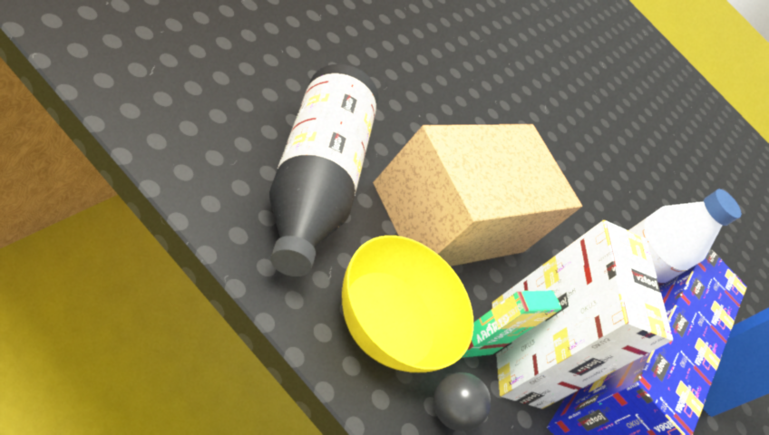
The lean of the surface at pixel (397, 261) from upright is 29 degrees.
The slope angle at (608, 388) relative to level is 90 degrees.
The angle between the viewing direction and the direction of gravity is 47 degrees.
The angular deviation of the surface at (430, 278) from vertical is 26 degrees.
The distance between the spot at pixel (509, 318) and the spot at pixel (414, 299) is 0.085 metres.
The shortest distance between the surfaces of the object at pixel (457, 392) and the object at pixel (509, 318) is 0.029 metres.
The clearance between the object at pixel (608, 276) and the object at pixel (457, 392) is 0.039 metres.
